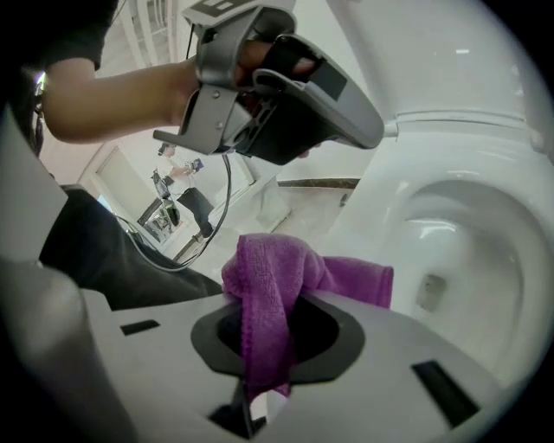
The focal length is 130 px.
(1) How far away does the spot at pixel <305, 150> sit from the point where this was shot in cm? Round it.
Solution: 11 cm from the camera.
(2) how far away is the spot at pixel <272, 152> from the spot at pixel <360, 308>
Use cm. Round it.
Solution: Estimated: 14 cm.
(3) What's the range from the camera to the spot at pixel <253, 150> in cm? Round it.
Solution: It's 12 cm away.
